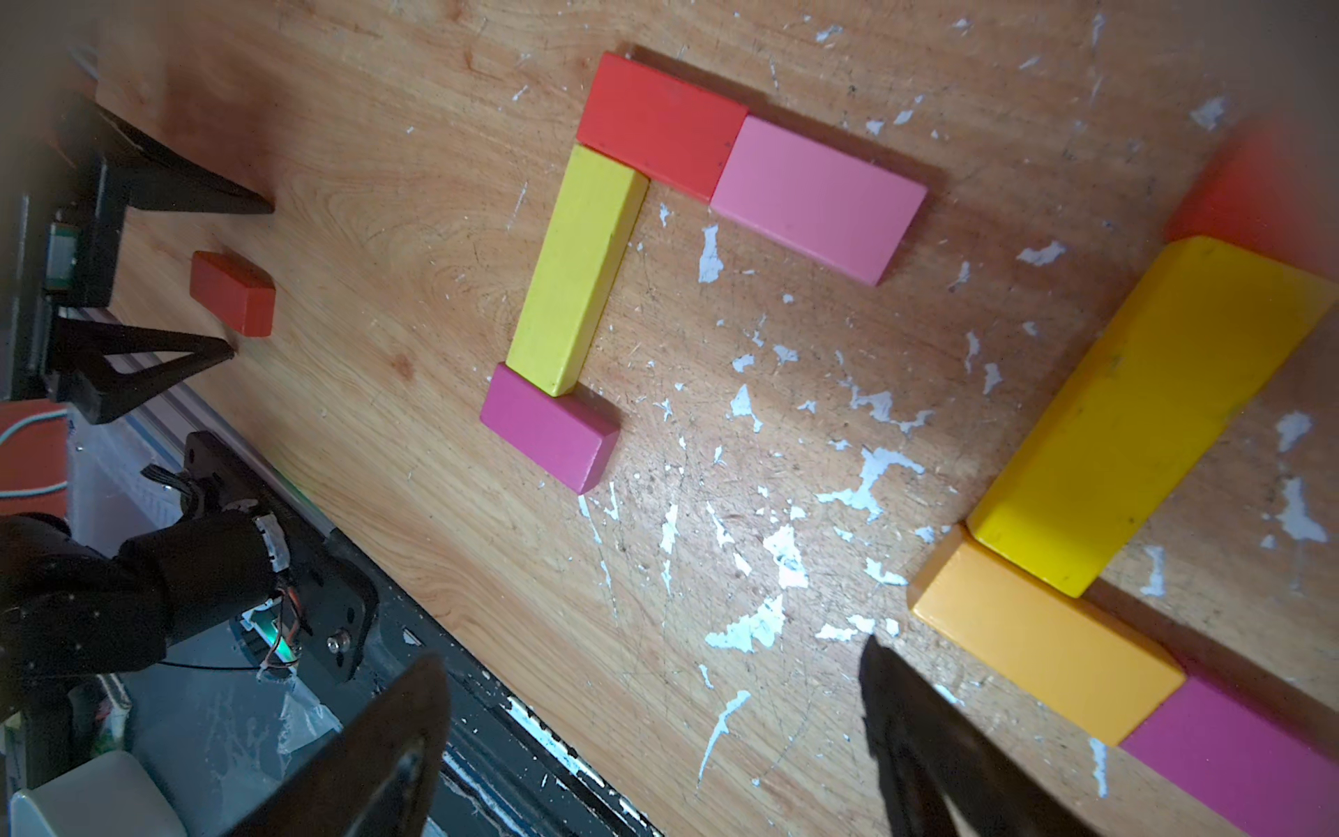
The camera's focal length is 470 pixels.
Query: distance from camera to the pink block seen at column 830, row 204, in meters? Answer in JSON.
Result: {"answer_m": 0.146}
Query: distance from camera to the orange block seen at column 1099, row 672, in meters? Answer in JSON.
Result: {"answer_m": 0.133}
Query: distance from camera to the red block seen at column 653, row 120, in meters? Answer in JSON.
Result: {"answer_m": 0.165}
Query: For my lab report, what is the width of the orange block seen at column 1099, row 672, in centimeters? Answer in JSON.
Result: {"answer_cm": 3.0}
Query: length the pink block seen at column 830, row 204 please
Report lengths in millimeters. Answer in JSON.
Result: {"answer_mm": 60}
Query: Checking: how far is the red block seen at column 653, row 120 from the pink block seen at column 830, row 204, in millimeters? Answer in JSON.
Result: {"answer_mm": 68}
